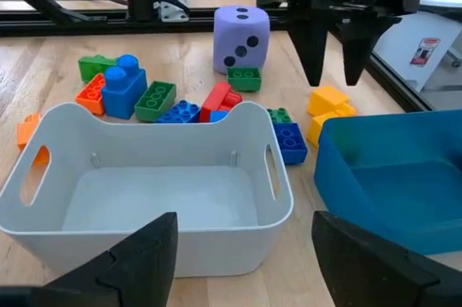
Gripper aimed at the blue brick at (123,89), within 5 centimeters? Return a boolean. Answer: false
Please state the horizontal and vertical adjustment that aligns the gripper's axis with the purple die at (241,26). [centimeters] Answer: right 2.6; up 9.5
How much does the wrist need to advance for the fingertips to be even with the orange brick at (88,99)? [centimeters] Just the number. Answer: 29.4
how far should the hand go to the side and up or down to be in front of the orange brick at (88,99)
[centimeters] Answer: left 17.0; up 0.6
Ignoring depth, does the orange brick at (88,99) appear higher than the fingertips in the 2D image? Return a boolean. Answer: true
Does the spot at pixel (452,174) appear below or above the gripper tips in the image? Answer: above
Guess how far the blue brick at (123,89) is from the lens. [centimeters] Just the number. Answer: 36.8
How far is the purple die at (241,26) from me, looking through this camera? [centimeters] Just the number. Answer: 41.8
